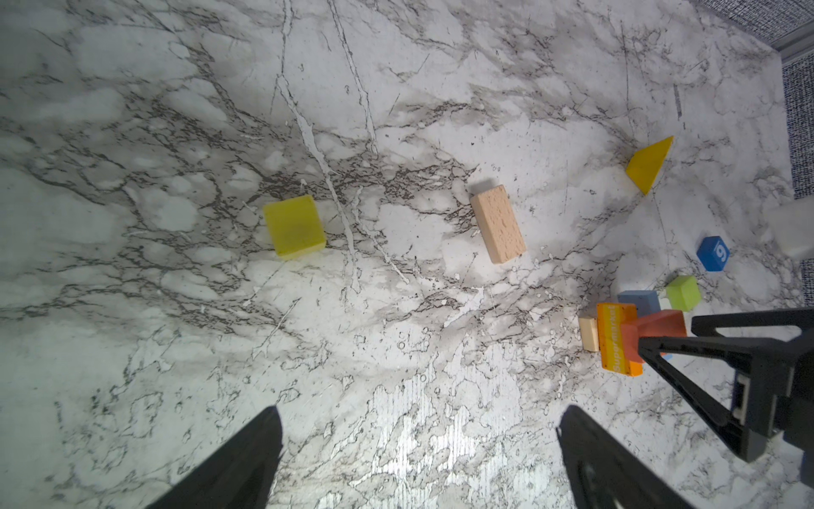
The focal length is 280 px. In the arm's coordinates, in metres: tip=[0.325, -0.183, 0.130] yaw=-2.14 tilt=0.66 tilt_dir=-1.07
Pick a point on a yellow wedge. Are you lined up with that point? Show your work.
Yellow wedge: at (650, 163)
Going straight down, the gripper lands at: (357, 352)
Error right in the picture ~ 0.297 m
Error up in the picture ~ 0.169 m
Picture right, in the arm's axes = (cos(yaw), sin(yaw)) = (cos(-2.14), sin(-2.14)) = (-0.539, -0.842)
Picture up, in the arm's axes = (-sin(yaw), cos(yaw)) = (0.842, -0.539)
Move = error right * picture right + error up * picture up = 0.297 * (-0.539, -0.842) + 0.169 * (0.842, -0.539) = (-0.018, -0.341) m
Target = tip + move = (0.325, -0.183) + (-0.018, -0.341) = (0.307, -0.524) m
Distance to move = sqrt((-0.018)**2 + (-0.341)**2) = 0.341 m
Lined up (within 0.02 m)? 0.341 >= 0.02, so no
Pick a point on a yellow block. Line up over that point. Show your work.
Yellow block: at (295, 227)
Going straight down, the gripper lands at: (357, 352)
Error right in the picture ~ -0.044 m
Error up in the picture ~ 0.079 m
Picture right, in the arm's axes = (cos(yaw), sin(yaw)) = (cos(-2.14), sin(-2.14)) = (-0.539, -0.842)
Picture up, in the arm's axes = (-sin(yaw), cos(yaw)) = (0.842, -0.539)
Move = error right * picture right + error up * picture up = -0.044 * (-0.539, -0.842) + 0.079 * (0.842, -0.539) = (0.090, -0.006) m
Target = tip + move = (0.325, -0.183) + (0.090, -0.006) = (0.415, -0.189) m
Distance to move = sqrt(0.090**2 + (-0.006)**2) = 0.090 m
Lined up to begin with (within 0.02 m)? 0.090 >= 0.02, so no
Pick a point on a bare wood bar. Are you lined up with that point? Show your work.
Bare wood bar: at (497, 224)
Going straight down, the gripper lands at: (357, 352)
Error right in the picture ~ 0.114 m
Error up in the picture ~ 0.096 m
Picture right, in the arm's axes = (cos(yaw), sin(yaw)) = (cos(-2.14), sin(-2.14)) = (-0.539, -0.842)
Picture up, in the arm's axes = (-sin(yaw), cos(yaw)) = (0.842, -0.539)
Move = error right * picture right + error up * picture up = 0.114 * (-0.539, -0.842) + 0.096 * (0.842, -0.539) = (0.019, -0.148) m
Target = tip + move = (0.325, -0.183) + (0.019, -0.148) = (0.344, -0.331) m
Distance to move = sqrt(0.019**2 + (-0.148)**2) = 0.149 m
Lined up (within 0.02 m)? 0.149 >= 0.02, so no
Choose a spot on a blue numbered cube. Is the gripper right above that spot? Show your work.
Blue numbered cube: at (714, 253)
Going straight down, the gripper lands at: (357, 352)
Error right in the picture ~ 0.427 m
Error up in the picture ~ 0.086 m
Picture right, in the arm's axes = (cos(yaw), sin(yaw)) = (cos(-2.14), sin(-2.14)) = (-0.539, -0.842)
Picture up, in the arm's axes = (-sin(yaw), cos(yaw)) = (0.842, -0.539)
Move = error right * picture right + error up * picture up = 0.427 * (-0.539, -0.842) + 0.086 * (0.842, -0.539) = (-0.158, -0.406) m
Target = tip + move = (0.325, -0.183) + (-0.158, -0.406) = (0.167, -0.589) m
Distance to move = sqrt((-0.158)**2 + (-0.406)**2) = 0.436 m
Lined up (within 0.02 m)? 0.436 >= 0.02, so no
